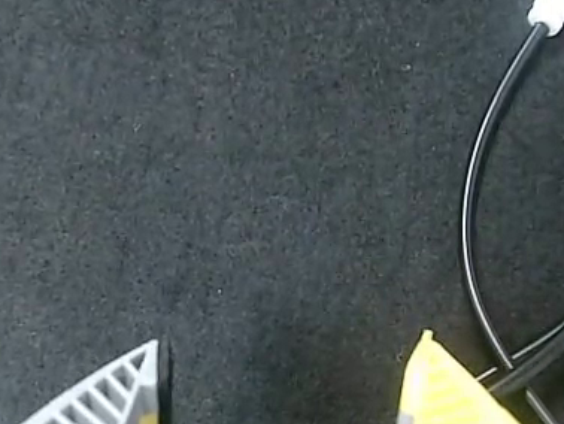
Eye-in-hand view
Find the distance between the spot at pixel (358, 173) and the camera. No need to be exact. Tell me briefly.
Close to 17 cm.
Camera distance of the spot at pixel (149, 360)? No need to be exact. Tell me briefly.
Somewhere near 12 cm.
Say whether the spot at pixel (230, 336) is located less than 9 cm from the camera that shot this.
no
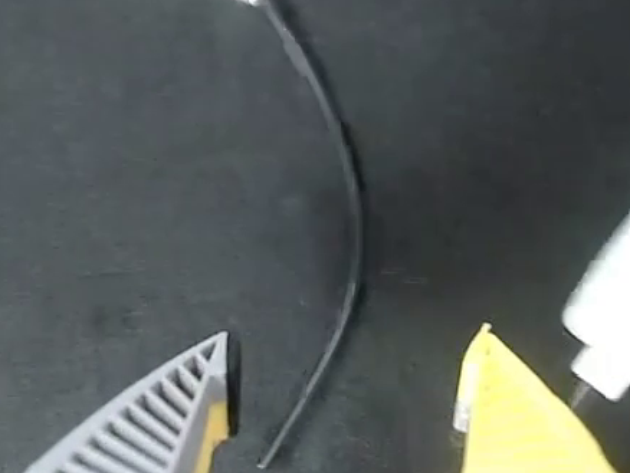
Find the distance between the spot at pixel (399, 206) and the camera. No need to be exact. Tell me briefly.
Close to 17 cm.
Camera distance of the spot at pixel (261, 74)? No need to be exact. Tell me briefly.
Somewhere near 17 cm.
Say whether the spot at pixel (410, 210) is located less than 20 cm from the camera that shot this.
yes
